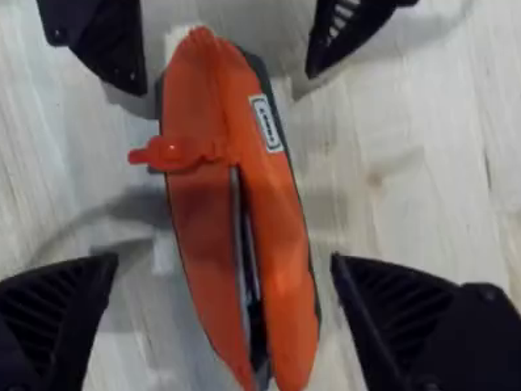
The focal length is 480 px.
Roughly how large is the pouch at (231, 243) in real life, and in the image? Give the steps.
Physical size ~ 24.4 cm
Opposite edges: (175, 29), (269, 385)
Apparent size = sqrt((269 - 175)**2 + (385 - 29)**2) = 368 px
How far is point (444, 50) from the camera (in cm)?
34.3
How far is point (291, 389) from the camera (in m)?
0.299
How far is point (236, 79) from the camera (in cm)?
27.0
